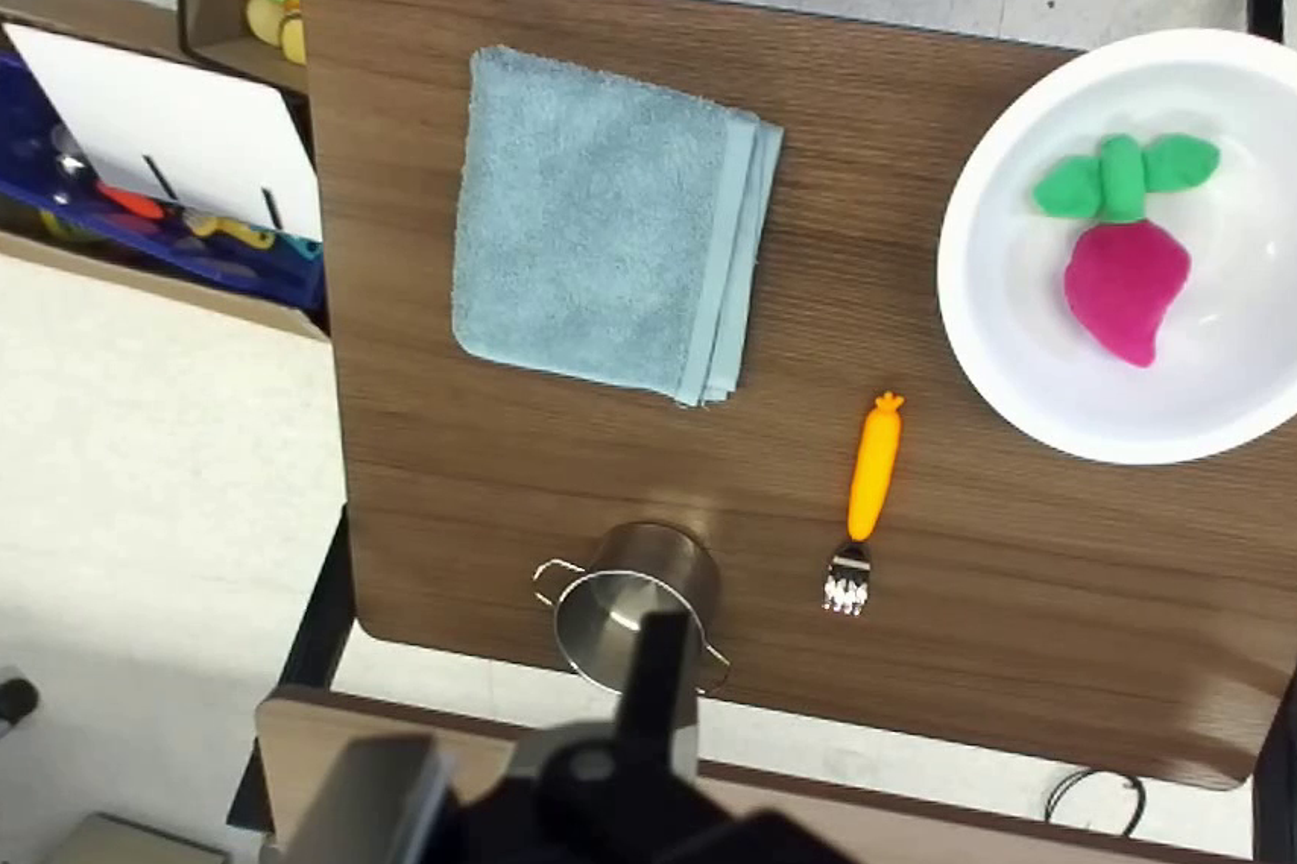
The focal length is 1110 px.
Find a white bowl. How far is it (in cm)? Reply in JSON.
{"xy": [1285, 227], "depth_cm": 54.6}
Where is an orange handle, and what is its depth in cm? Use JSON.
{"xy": [880, 424], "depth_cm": 64.4}
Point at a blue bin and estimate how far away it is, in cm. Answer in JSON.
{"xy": [9, 154], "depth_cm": 116.2}
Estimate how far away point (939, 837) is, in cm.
65.0
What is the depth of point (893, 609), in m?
0.730
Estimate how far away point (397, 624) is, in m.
0.771
